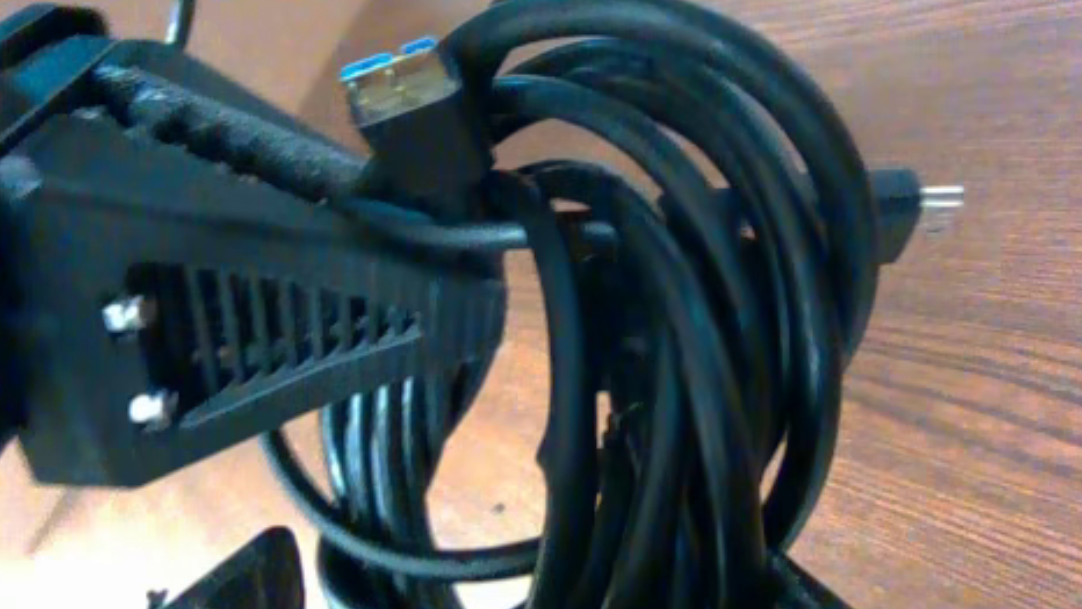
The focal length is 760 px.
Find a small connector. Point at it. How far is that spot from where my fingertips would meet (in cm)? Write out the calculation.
Where the fingertips would meet: at (509, 583), depth ≈ 9.5 cm
Small connector: at (416, 119), depth ≈ 10.7 cm
Forward = object depth - fingertip depth = 10.7 - 9.5 = 1.2 cm
Right of the fingertips ≈ -1.3 cm
Down from the fingertips ≈ -6.1 cm
Total distance = √(forward² + right² + down²) = √(1.2² + (-1.3)² + (-6.1)²) = 6.4 cm
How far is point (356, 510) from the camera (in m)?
0.14
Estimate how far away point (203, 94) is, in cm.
13.4
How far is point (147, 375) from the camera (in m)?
0.13
